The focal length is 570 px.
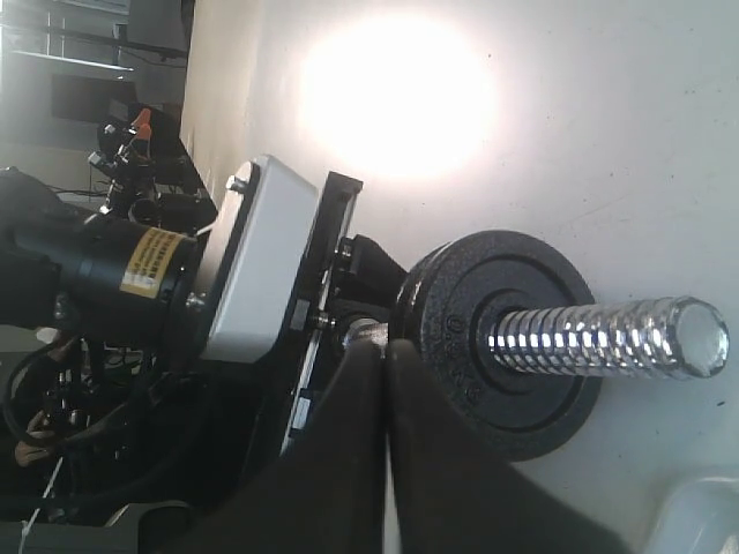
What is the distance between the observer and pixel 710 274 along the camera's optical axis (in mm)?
214

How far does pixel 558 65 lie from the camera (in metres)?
0.302

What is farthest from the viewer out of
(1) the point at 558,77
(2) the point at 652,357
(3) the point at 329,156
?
(3) the point at 329,156

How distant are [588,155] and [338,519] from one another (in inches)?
9.78

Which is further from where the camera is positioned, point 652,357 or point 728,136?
point 728,136

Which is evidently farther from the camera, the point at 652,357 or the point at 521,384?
the point at 521,384

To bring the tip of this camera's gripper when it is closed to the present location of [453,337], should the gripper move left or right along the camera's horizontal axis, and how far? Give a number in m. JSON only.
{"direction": "right", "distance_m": 0.028}

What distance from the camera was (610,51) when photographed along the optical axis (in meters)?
0.271

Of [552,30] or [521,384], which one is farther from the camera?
[552,30]

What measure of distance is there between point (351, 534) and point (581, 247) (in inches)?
9.24

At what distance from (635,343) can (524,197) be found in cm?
17.1

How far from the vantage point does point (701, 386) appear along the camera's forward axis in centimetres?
21.2

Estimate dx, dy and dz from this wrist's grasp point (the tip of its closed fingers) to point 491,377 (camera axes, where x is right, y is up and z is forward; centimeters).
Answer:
(4.3, -1.2, 8.4)

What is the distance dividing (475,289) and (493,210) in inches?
5.59

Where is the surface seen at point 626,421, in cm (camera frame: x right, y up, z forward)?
(10.7, -7.1, 23.9)

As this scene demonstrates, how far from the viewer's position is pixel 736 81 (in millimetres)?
214

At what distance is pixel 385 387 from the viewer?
111mm

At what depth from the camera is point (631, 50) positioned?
261 millimetres

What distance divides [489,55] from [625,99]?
122 mm

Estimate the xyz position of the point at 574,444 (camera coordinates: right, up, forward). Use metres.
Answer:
(0.094, -0.089, 0.262)

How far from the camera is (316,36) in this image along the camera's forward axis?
684 mm

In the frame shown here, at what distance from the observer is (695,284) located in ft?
0.718

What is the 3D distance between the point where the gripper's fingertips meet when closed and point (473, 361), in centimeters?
9.0

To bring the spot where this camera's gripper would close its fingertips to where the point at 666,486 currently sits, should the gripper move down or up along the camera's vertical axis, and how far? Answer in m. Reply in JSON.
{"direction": "down", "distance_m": 0.056}

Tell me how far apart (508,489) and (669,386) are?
0.181 m

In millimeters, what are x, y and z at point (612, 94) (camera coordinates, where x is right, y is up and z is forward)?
(114, 73, 267)

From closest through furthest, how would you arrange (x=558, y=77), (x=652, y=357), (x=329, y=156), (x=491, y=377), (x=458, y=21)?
(x=652, y=357)
(x=491, y=377)
(x=558, y=77)
(x=458, y=21)
(x=329, y=156)
